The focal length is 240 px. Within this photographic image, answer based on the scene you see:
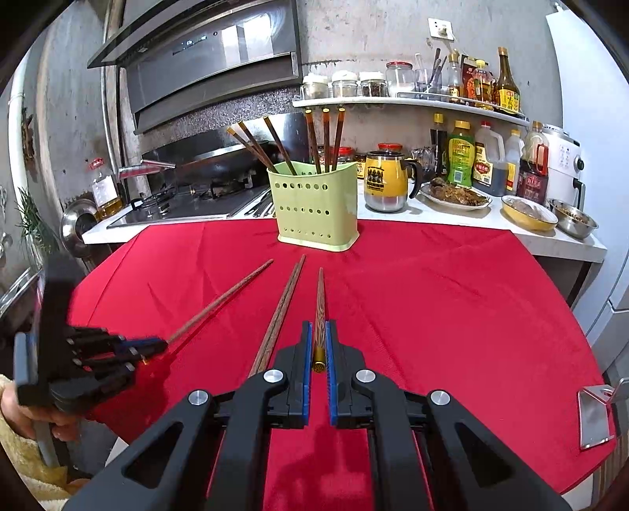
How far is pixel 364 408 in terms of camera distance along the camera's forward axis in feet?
0.215

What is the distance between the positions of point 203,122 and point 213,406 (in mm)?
1124

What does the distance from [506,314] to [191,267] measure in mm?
500

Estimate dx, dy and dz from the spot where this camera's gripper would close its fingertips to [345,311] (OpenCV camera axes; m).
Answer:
(0.032, 0.014, 0.152)

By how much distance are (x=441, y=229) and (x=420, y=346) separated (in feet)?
0.975

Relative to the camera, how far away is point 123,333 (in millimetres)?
262

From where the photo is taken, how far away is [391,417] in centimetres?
5.6

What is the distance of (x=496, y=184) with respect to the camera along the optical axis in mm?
619

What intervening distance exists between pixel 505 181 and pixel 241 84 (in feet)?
3.351

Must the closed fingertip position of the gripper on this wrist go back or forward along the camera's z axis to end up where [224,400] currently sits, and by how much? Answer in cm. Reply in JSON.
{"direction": "back", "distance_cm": 6.0}

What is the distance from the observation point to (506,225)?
0.452 metres

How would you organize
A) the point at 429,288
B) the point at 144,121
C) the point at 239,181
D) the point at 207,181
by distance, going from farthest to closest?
the point at 144,121 → the point at 239,181 → the point at 207,181 → the point at 429,288

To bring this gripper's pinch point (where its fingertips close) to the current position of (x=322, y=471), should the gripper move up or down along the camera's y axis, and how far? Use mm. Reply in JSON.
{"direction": "down", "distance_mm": 117}

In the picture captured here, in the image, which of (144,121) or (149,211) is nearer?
(149,211)

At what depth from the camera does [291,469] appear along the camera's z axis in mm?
138

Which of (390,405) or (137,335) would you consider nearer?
(390,405)

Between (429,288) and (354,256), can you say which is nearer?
(429,288)

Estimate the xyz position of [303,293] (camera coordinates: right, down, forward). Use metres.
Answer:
(-0.019, 0.032, 0.316)

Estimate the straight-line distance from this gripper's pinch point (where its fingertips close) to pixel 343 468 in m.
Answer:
0.117

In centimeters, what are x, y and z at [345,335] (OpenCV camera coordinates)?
(3.0, 7.1, 25.1)

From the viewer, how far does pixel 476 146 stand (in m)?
0.624

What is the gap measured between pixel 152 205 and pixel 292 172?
798 mm

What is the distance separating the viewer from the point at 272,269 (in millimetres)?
369

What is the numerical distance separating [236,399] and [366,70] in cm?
93.3

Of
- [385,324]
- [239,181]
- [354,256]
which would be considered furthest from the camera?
[239,181]

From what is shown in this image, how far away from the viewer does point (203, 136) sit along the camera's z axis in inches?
34.10

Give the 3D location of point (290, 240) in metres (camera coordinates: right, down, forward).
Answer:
(-0.049, -0.051, 0.431)
